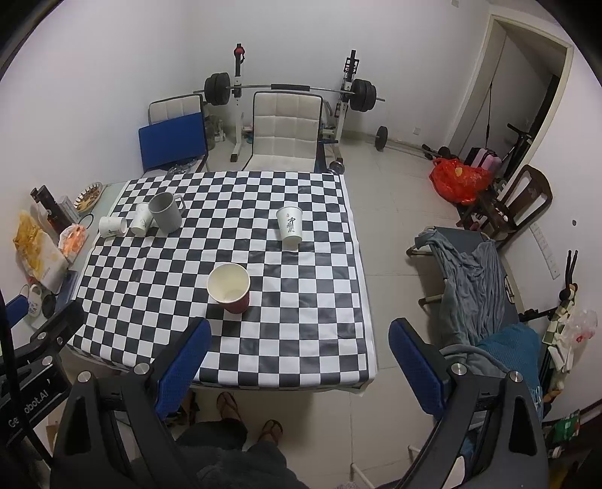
Give me a length estimate for the white paper cup at x=289, y=216.
Answer:
roughly 11 cm
So how far away from us is the red cup at x=228, y=282 in this picture?
Answer:
roughly 48 cm
Could you tell me the width of the white paper cup at x=289, y=216?
Answer:
roughly 6 cm
